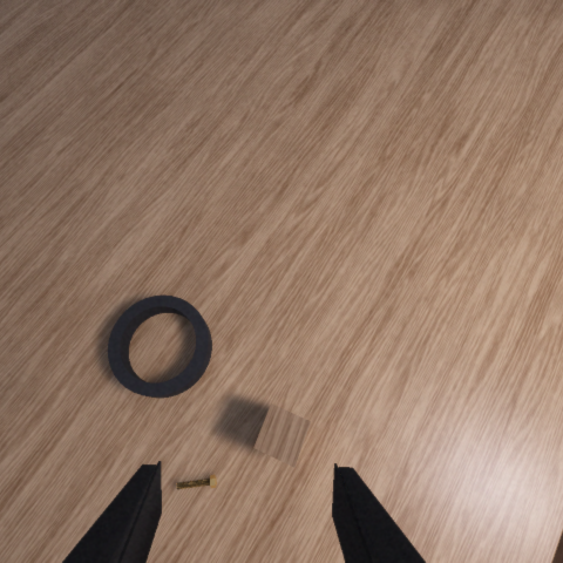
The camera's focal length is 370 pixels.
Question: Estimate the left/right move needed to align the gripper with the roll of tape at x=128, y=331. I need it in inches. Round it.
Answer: Just about 5 in to the left.

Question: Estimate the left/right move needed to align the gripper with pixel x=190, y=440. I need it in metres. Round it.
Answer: 0.06 m to the left.

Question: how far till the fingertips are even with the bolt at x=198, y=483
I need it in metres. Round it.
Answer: 0.23 m or so.

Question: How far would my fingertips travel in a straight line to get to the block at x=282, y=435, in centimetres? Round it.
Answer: approx 23 cm

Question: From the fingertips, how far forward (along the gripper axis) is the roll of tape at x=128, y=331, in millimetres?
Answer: I'd say 292 mm.

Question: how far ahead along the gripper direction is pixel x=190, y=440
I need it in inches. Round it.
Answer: 10 in from the fingertips.

